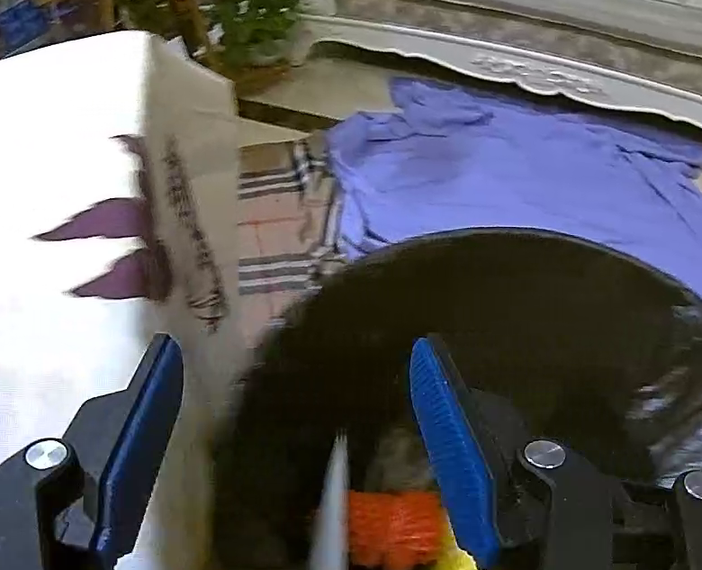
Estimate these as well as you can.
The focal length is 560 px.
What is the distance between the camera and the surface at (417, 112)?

That's 1.480 meters.

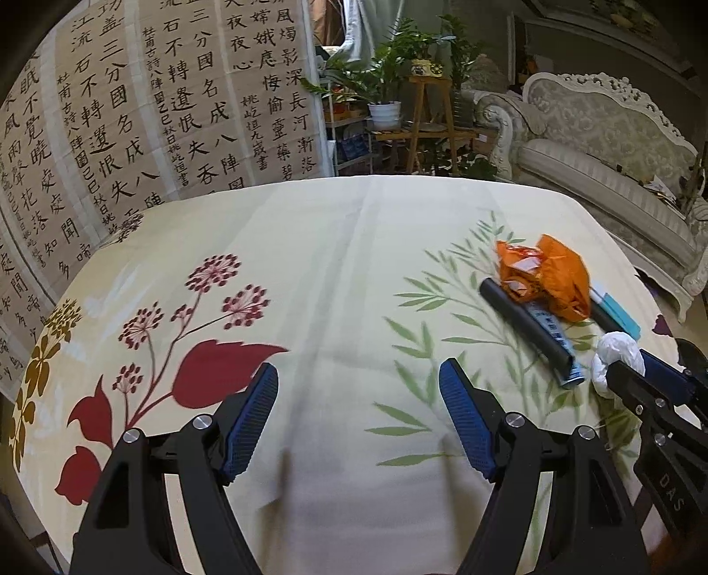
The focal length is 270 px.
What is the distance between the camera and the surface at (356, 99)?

That's 1.178 meters.

